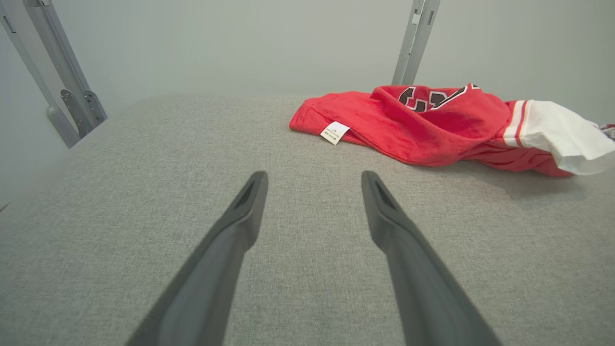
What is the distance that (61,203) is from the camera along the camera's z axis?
8.65 inches

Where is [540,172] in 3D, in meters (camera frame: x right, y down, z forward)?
(0.287, 0.008, 0.278)

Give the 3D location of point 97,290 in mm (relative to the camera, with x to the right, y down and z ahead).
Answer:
(-152, 91, 164)

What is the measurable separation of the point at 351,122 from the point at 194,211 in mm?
212

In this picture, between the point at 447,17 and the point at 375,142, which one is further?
the point at 447,17

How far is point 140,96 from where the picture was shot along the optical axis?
2.394 feet

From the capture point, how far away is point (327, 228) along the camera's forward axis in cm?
21.2

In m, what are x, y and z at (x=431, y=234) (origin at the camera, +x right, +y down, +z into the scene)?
(0.114, 0.062, 0.212)

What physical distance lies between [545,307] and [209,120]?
0.412 metres

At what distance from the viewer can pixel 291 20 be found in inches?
25.17

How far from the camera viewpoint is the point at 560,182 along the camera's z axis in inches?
10.79

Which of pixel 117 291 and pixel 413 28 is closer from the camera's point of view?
pixel 117 291

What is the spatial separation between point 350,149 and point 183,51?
62.8 centimetres

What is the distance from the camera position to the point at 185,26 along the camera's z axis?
0.625m

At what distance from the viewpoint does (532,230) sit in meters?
0.220

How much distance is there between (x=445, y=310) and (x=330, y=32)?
2.430 ft

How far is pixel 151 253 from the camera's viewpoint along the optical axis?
0.609 feet

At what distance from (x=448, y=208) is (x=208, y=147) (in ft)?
0.908

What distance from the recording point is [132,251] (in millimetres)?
186

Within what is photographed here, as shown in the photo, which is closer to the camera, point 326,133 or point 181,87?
point 326,133

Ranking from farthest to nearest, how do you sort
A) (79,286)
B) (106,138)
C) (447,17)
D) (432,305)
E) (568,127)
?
(447,17) → (106,138) → (568,127) → (79,286) → (432,305)

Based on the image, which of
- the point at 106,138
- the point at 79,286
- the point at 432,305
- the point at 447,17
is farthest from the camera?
the point at 447,17

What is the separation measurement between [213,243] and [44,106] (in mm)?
844
